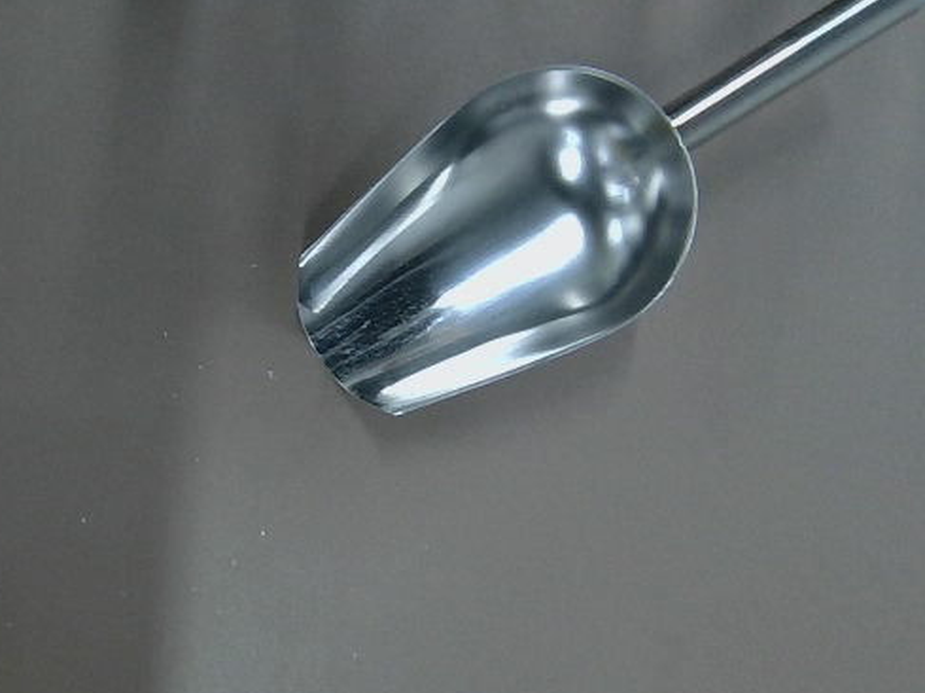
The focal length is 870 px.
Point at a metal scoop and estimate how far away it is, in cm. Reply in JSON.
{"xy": [504, 286], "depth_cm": 32.5}
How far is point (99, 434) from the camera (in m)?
0.345
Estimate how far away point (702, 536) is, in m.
0.353
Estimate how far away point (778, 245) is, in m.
0.349
